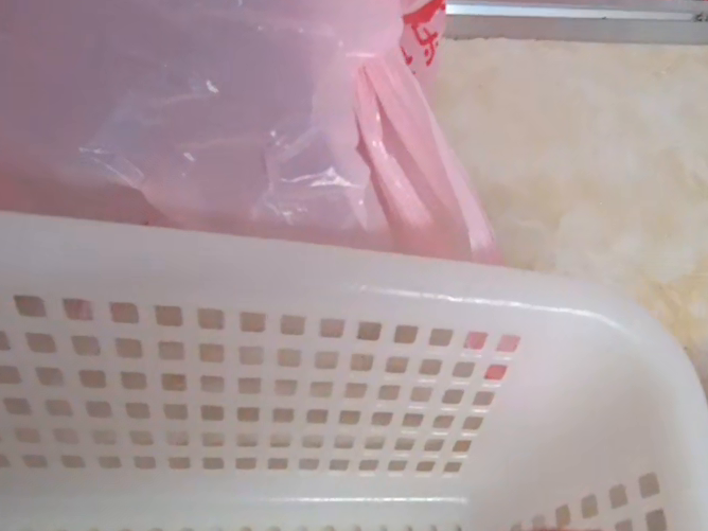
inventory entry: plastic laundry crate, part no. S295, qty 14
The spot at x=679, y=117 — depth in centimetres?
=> 40.9 cm.
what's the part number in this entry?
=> it's S295.
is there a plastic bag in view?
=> yes, there's a pink plastic bag behind the basket.
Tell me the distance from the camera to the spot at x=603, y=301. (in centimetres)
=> 20.6 cm.
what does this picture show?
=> a white plastic basket with square holes sits in front of a pink plastic bag on a pale, mottled surface.
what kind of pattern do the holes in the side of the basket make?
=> they make a grid of small, squarish openings.
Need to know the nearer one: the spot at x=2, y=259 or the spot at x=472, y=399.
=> The spot at x=2, y=259.
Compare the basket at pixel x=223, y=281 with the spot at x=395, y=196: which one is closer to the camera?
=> The basket at pixel x=223, y=281.
